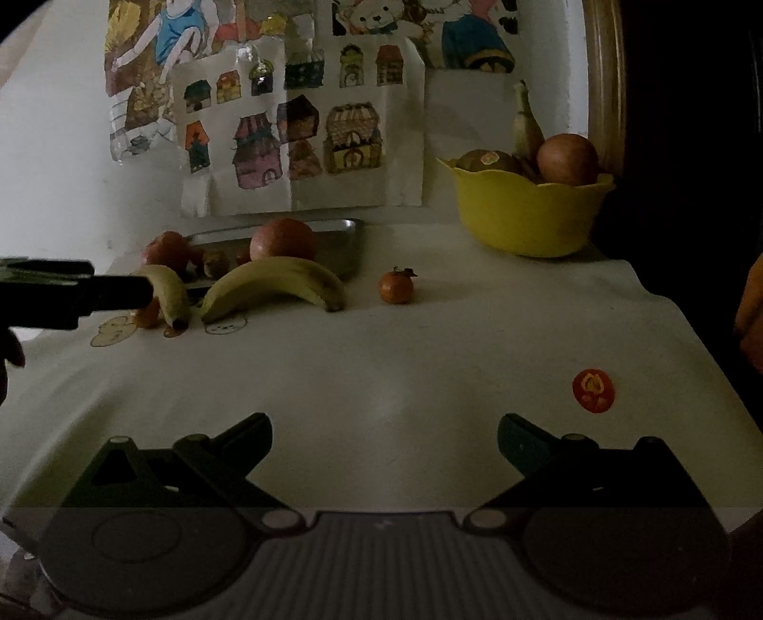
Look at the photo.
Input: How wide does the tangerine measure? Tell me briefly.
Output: Something like 3.0cm.
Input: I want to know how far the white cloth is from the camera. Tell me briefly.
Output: Roughly 24.0cm from the viewpoint.
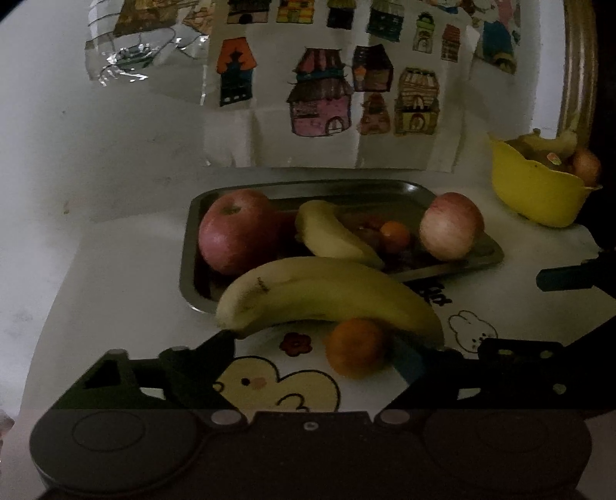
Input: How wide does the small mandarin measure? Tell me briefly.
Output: Something like 3.2cm.
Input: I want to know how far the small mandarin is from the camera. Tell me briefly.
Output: Roughly 14.3cm from the viewpoint.
